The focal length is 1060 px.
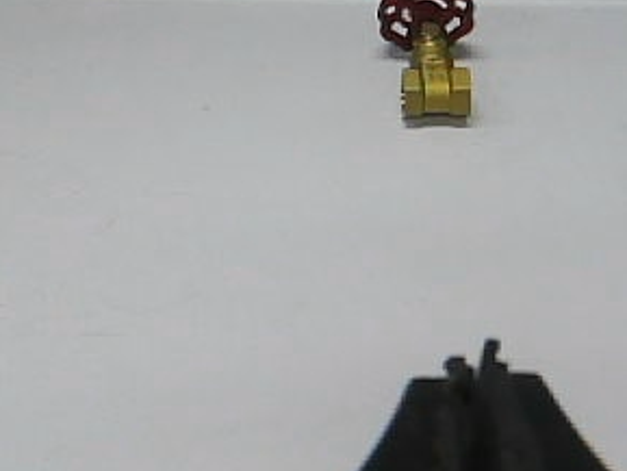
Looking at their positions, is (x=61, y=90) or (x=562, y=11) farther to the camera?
(x=562, y=11)

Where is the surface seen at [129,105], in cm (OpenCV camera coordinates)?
(-9.0, -6.5, 54.7)

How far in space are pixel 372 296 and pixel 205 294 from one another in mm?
69

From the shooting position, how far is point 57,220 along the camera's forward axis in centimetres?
48.9

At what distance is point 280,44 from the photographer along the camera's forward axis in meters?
0.584

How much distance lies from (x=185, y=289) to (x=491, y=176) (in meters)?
0.154

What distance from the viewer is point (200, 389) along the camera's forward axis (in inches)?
16.52

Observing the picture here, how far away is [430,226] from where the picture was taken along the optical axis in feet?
1.580

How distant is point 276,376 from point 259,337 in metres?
0.022

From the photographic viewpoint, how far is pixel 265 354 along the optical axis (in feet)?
1.413

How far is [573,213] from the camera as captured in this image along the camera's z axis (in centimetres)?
48.5

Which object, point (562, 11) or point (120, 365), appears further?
point (562, 11)

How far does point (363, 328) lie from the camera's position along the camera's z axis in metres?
0.440

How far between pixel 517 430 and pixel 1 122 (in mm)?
472

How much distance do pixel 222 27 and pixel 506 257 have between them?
0.737 ft

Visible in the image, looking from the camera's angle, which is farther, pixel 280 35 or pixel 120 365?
pixel 280 35

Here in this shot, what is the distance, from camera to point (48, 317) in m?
0.448

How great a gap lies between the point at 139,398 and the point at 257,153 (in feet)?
0.488

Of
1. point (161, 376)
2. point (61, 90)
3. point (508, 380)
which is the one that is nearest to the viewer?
point (508, 380)

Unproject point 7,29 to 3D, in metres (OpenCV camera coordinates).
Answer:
(-0.160, -0.110, 0.595)

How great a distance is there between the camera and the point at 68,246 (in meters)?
0.477

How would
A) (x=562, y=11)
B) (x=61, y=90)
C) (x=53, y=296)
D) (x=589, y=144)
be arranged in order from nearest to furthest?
(x=53, y=296) < (x=589, y=144) < (x=61, y=90) < (x=562, y=11)

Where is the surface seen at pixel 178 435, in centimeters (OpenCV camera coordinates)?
(-4.8, 7.3, 40.5)
